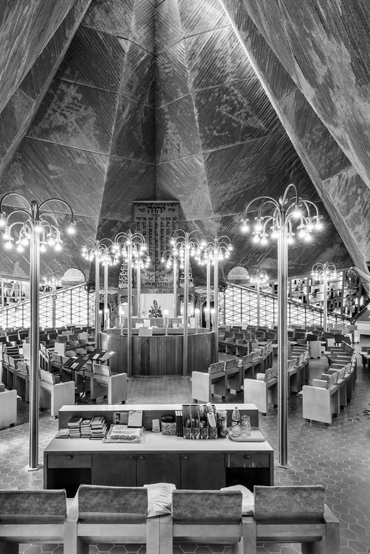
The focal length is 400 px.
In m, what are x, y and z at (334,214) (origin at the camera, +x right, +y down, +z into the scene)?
(6.59, -2.83, 17.98)

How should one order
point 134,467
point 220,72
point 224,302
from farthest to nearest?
point 224,302 > point 220,72 > point 134,467

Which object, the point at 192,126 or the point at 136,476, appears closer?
the point at 136,476

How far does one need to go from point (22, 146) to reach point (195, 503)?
60.8 feet

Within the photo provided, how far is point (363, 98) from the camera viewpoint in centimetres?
464

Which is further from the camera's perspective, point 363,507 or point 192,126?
point 192,126

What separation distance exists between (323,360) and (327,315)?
10.6m

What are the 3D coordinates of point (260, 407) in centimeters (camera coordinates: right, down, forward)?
(171, 296, 973)

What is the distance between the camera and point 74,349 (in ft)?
46.8

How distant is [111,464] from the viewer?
212 inches

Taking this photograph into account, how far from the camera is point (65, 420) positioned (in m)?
8.98

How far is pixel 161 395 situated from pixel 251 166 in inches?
529

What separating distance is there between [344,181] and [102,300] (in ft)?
51.8

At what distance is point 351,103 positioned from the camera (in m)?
5.25

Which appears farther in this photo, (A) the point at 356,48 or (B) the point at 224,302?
(B) the point at 224,302

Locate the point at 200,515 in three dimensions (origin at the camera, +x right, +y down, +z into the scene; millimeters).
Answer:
(140, 2294, 4170)

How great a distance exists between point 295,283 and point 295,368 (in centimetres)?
1726

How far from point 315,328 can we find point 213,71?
1281cm

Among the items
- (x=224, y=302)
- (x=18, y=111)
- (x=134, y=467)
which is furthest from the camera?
(x=224, y=302)

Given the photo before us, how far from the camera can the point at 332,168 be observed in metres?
14.7

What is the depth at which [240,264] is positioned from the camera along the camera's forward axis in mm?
24240

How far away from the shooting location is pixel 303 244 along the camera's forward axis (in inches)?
903

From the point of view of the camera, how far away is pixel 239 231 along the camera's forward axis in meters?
22.4
